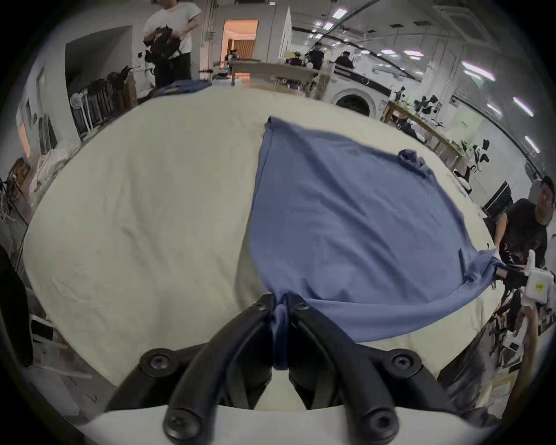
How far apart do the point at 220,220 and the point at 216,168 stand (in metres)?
0.105

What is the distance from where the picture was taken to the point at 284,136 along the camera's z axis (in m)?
0.321

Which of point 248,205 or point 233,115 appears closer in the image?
point 248,205

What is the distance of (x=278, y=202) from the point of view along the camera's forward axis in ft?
0.724

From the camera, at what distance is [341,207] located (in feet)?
0.763

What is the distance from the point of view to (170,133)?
0.982 ft

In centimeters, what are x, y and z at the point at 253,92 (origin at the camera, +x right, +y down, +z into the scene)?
(-12.1, -64.1, 64.1)

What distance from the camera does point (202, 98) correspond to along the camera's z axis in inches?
19.38

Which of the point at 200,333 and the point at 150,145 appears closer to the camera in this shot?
the point at 200,333

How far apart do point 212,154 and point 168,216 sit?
142 millimetres

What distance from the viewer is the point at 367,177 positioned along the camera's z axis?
299 mm

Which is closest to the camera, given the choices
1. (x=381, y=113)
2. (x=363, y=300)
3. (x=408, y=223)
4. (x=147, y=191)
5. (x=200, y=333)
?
(x=200, y=333)

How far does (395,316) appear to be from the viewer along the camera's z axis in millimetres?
137

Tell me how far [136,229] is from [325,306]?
0.783ft

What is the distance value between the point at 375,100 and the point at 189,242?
170.8cm

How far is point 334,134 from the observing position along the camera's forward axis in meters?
0.373

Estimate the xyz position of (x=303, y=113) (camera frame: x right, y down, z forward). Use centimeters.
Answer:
(9.0, -39.2, 50.2)

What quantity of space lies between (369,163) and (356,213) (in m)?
0.194

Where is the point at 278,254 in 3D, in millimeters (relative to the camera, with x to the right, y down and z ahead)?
(1, 34, 172)

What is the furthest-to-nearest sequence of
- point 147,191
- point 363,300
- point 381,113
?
point 381,113 → point 147,191 → point 363,300

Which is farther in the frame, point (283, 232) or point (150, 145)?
point (150, 145)

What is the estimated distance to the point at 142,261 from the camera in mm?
144

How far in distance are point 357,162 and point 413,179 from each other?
0.681ft
